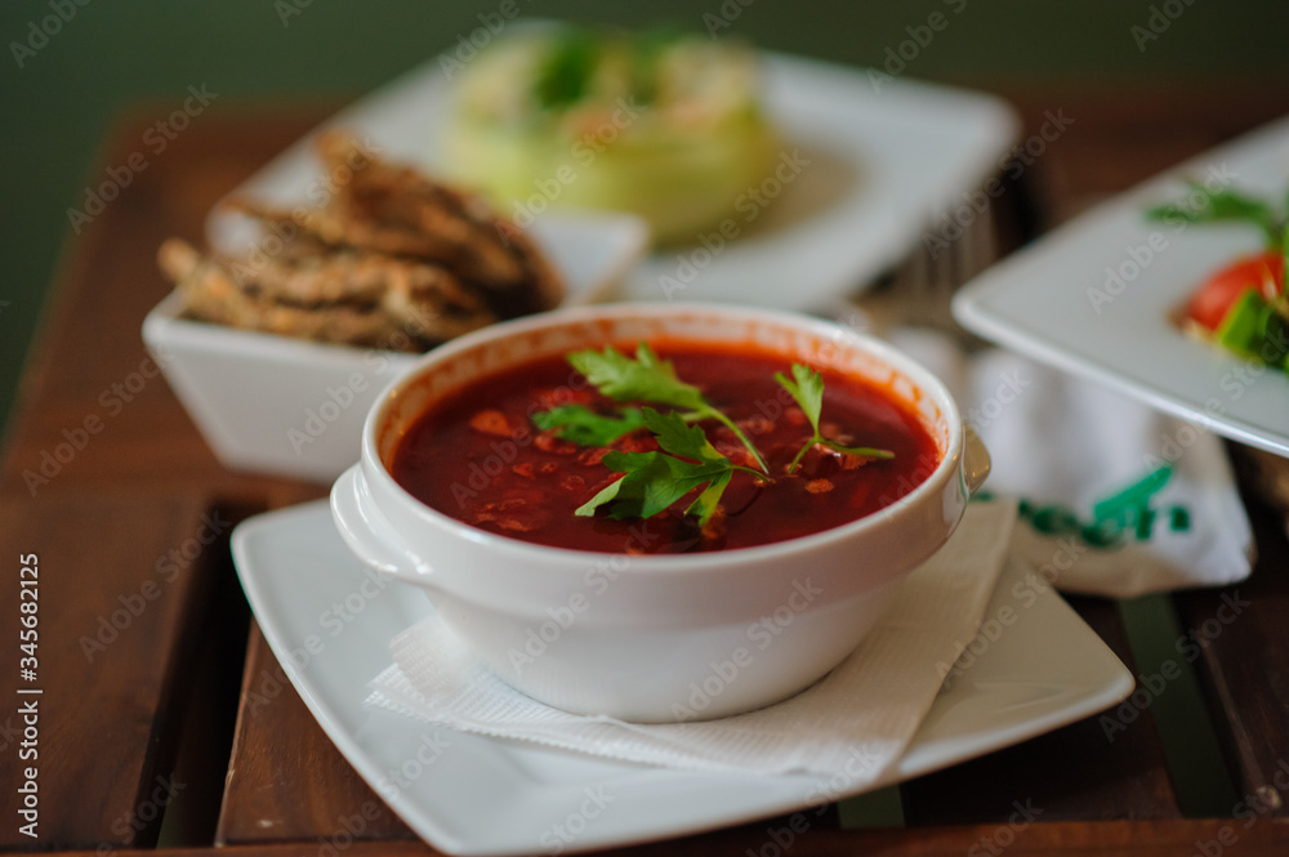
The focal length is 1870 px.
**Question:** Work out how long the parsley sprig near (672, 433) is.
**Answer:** Around 72 mm

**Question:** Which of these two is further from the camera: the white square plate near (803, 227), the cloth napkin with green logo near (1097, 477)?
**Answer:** The white square plate

